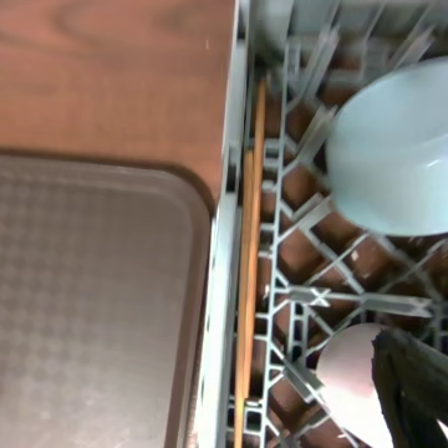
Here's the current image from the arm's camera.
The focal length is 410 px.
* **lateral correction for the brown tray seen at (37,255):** Left.
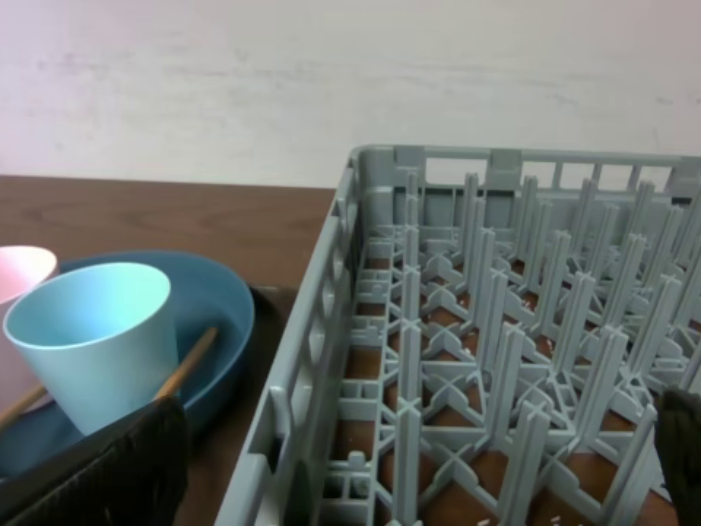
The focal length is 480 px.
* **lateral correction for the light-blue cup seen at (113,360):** Left.
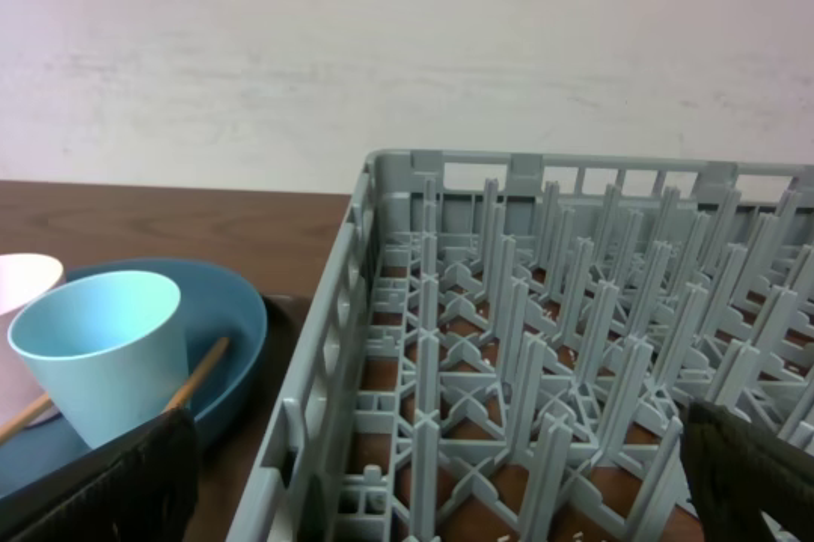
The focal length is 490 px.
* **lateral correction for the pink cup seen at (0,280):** Left.
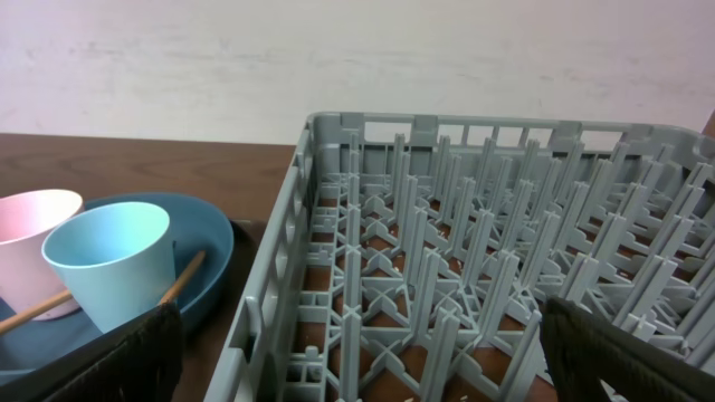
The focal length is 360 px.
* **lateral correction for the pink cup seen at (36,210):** Left.
